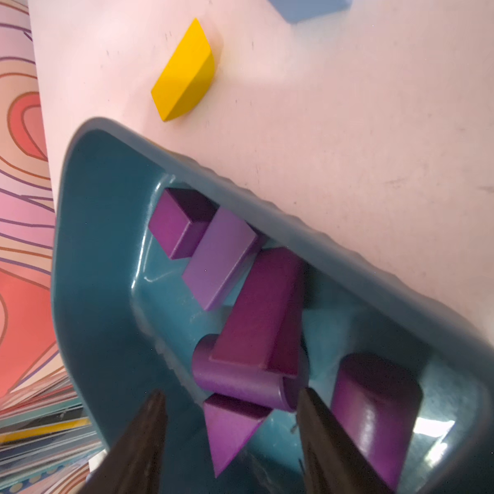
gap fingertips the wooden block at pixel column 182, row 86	17 centimeters
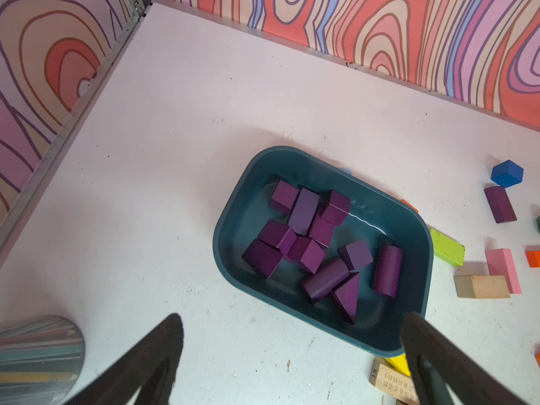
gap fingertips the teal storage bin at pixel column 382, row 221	26 centimeters
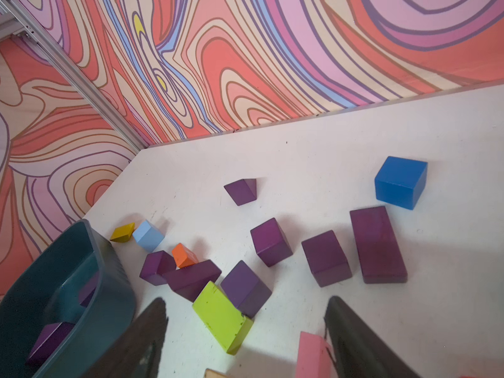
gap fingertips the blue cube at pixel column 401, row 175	17 centimeters
